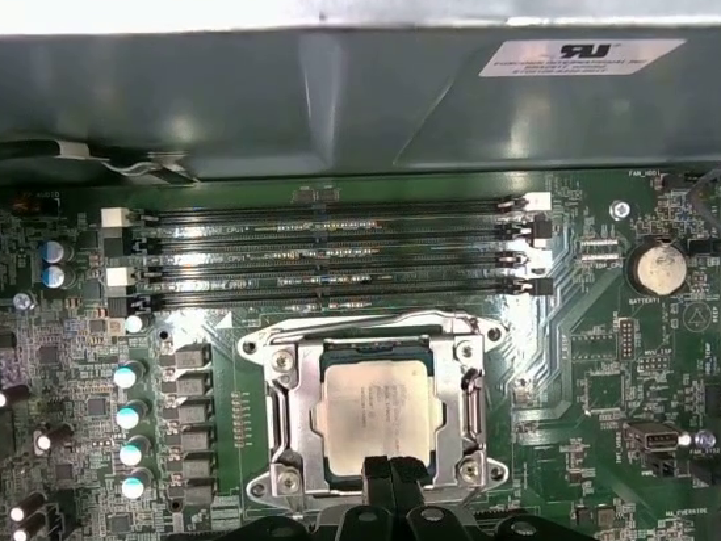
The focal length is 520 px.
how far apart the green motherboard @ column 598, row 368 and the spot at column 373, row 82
Somewhere around 161 millimeters.
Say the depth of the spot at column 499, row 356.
204 millimeters from the camera.
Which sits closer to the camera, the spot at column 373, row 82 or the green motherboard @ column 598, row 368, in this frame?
It looks like the spot at column 373, row 82 is nearer.
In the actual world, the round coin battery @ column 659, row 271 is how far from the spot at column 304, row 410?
Estimated: 147 millimeters.
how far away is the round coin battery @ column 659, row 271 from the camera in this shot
The round coin battery @ column 659, row 271 sits about 201 millimeters away.
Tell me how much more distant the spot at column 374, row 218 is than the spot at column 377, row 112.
Around 78 millimeters deeper.
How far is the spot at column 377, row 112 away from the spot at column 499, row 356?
It comes to 121 millimeters.
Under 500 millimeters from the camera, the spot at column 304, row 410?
yep
